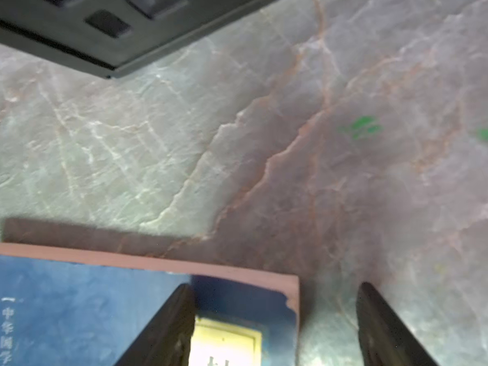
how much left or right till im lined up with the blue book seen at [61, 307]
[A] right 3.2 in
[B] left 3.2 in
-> B
